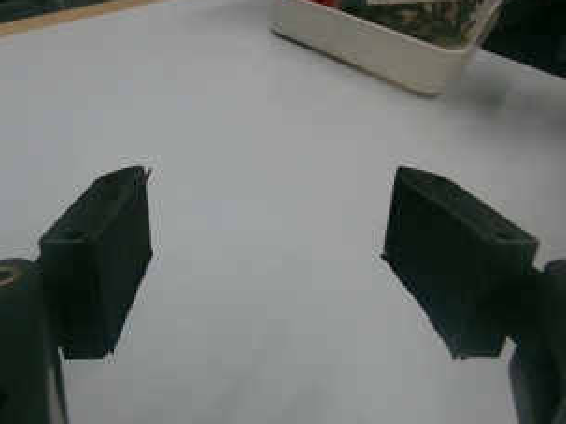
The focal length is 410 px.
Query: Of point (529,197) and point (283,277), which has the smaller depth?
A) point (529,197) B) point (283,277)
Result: B
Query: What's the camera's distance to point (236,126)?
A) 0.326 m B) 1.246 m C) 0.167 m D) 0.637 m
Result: A
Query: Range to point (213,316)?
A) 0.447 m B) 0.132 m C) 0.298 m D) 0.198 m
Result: D
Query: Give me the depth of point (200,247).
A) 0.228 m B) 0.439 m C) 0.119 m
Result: A
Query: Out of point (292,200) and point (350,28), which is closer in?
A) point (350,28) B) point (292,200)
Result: B
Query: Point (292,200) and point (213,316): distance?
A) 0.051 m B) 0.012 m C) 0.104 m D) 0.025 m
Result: C
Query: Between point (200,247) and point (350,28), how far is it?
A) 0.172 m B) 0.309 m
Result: B
